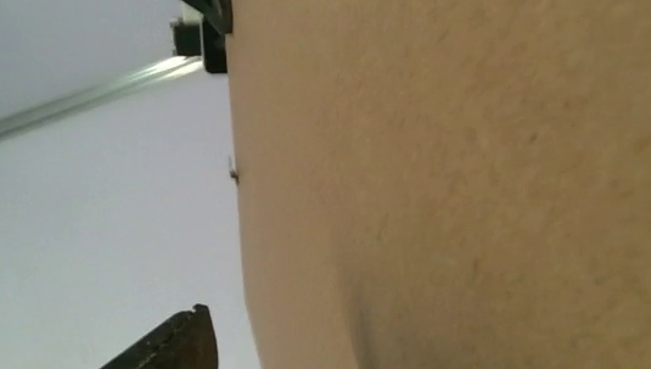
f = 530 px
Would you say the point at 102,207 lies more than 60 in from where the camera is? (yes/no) No.
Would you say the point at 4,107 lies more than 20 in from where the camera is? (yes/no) Yes.
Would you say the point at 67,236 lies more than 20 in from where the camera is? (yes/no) Yes.
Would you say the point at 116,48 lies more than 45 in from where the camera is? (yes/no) No.
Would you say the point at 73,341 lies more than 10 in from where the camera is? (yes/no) Yes.
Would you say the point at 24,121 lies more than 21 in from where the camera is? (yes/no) Yes.
